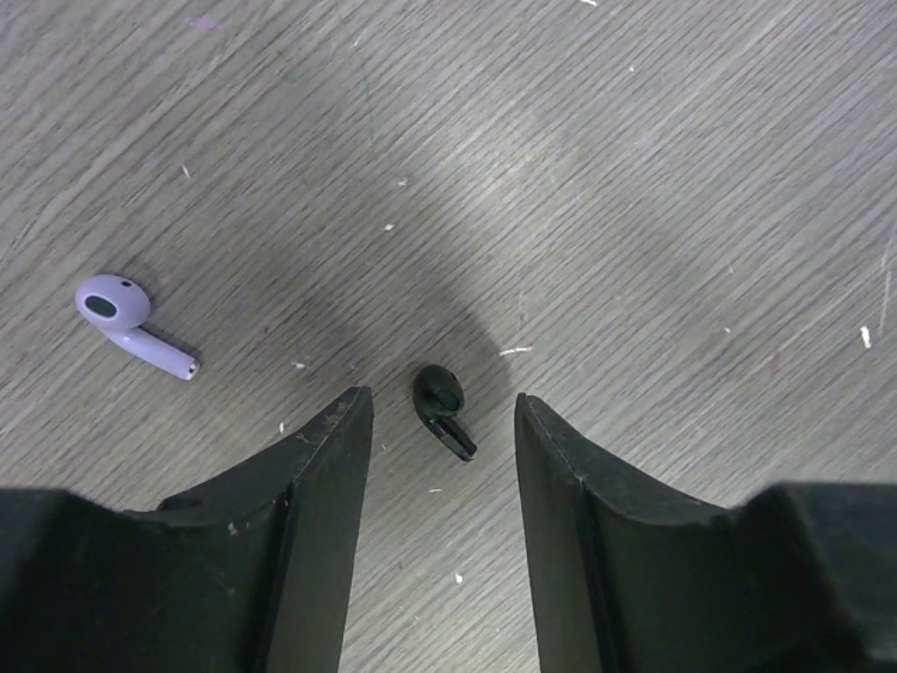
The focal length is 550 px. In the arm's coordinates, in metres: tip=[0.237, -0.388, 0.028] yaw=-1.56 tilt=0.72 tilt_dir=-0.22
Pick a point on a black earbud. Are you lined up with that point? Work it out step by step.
Black earbud: at (437, 393)
Going straight down, the gripper lands at: (439, 398)
Gap right in the image ≈ 0.000 m
Gap up in the image ≈ 0.002 m
Image right, in the arm's axes = (cos(yaw), sin(yaw)) = (cos(-1.56), sin(-1.56)) = (0.011, -1.000)
Image up, in the arm's axes = (-sin(yaw), cos(yaw)) = (1.000, 0.011)
Move = gap right * image right + gap up * image up = 0.000 * (0.011, -1.000) + 0.002 * (1.000, 0.011) = (0.002, 0.000) m
Target = tip + move = (0.237, -0.388) + (0.002, 0.000) = (0.239, -0.388) m
Length of the move = sqrt(0.002^2 + 0.000^2) = 0.002 m
Lined up (within 0.02 m)? 0.002 < 0.02, so yes
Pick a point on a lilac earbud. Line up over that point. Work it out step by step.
Lilac earbud: at (114, 304)
Going straight down, the gripper lands at: (439, 398)
Gap right in the image ≈ -0.077 m
Gap up in the image ≈ 0.028 m
Image right, in the arm's axes = (cos(yaw), sin(yaw)) = (cos(-1.56), sin(-1.56)) = (0.011, -1.000)
Image up, in the arm's axes = (-sin(yaw), cos(yaw)) = (1.000, 0.011)
Move = gap right * image right + gap up * image up = -0.077 * (0.011, -1.000) + 0.028 * (1.000, 0.011) = (0.027, 0.077) m
Target = tip + move = (0.237, -0.388) + (0.027, 0.077) = (0.264, -0.311) m
Length of the move = sqrt(0.027^2 + 0.077^2) = 0.082 m
Lined up to begin with (within 0.02 m)? 0.082 >= 0.02, so no
